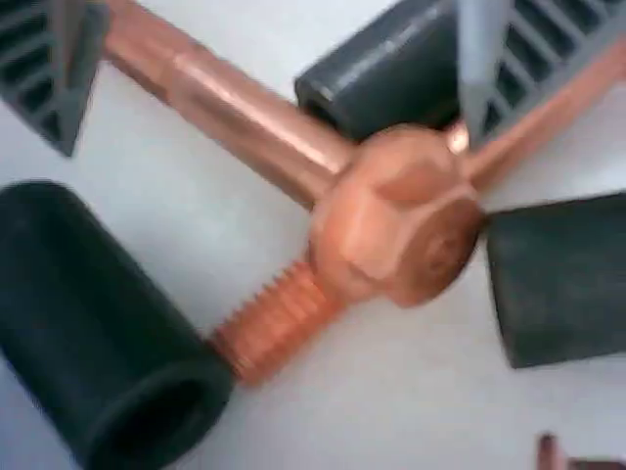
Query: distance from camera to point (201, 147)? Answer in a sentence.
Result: Point (201, 147) lies at roughly 136 millimetres from the camera.
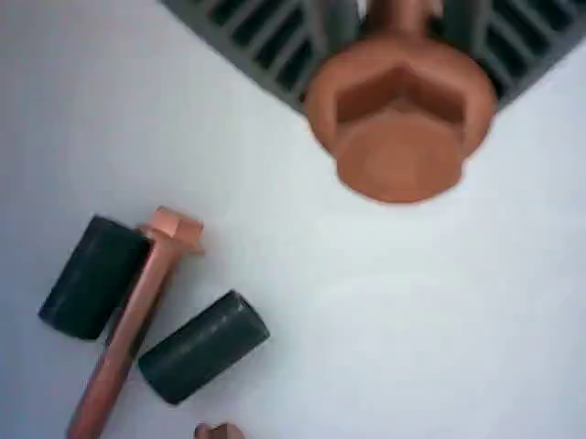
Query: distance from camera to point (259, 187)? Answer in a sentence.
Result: Point (259, 187) lies at roughly 261 millimetres from the camera.
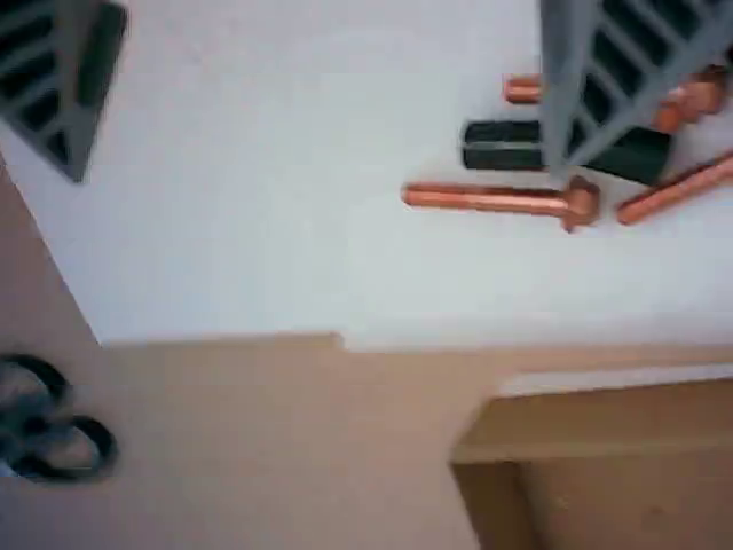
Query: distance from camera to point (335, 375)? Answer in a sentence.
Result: Point (335, 375) lies at roughly 258 millimetres from the camera.
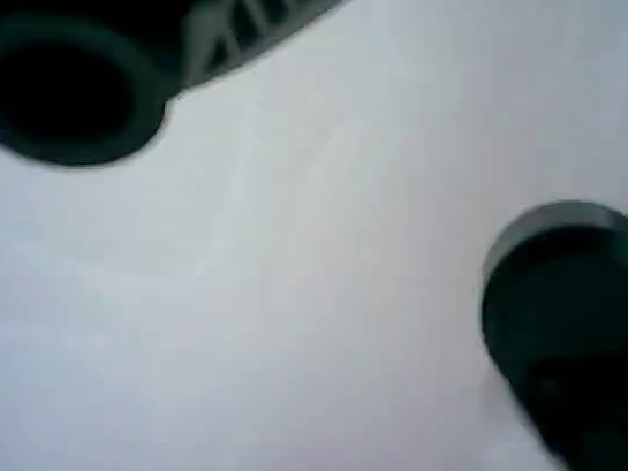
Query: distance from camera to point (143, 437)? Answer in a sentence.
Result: Point (143, 437) lies at roughly 272 millimetres from the camera.
